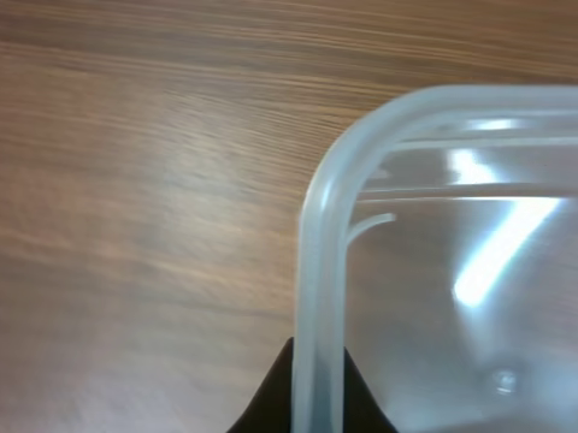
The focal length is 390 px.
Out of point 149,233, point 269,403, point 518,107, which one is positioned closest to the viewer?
point 269,403

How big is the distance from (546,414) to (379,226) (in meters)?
0.128

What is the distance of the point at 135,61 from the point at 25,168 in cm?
7.8

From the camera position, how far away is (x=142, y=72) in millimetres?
205

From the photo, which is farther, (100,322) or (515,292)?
(100,322)

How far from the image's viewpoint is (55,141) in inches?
8.20

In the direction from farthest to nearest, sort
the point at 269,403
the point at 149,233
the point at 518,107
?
the point at 149,233, the point at 518,107, the point at 269,403

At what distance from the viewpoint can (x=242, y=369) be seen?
0.199 m

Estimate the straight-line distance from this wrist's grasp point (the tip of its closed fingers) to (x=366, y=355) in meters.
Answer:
0.107

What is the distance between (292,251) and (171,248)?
61 mm

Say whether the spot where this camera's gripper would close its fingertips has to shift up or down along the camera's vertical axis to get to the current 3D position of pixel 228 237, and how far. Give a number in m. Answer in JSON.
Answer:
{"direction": "up", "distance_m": 0.023}

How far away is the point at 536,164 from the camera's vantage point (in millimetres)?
177

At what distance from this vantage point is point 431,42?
0.633 ft

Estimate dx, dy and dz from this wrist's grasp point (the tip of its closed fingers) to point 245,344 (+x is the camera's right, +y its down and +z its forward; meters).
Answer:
(-0.028, 0.031, 0.104)

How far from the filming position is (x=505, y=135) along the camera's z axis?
17.2 cm

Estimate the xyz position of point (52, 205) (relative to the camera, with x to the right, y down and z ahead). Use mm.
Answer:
(-120, -6, 208)

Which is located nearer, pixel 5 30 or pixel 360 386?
pixel 360 386

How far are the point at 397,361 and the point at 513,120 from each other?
0.127 metres

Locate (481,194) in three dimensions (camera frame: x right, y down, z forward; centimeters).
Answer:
(9.3, -1.1, 18.1)

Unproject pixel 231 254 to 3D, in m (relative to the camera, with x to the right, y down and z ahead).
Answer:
(-0.028, 0.019, 0.200)

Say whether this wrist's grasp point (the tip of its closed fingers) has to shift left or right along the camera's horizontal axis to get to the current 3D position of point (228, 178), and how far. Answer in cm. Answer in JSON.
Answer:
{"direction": "left", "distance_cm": 3.7}

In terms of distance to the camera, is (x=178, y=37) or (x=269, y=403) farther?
(x=178, y=37)

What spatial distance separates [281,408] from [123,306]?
6.52 inches

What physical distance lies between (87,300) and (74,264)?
2.0 centimetres

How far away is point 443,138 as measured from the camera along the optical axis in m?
0.172

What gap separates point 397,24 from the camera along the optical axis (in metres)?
0.195

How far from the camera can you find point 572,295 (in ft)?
0.601
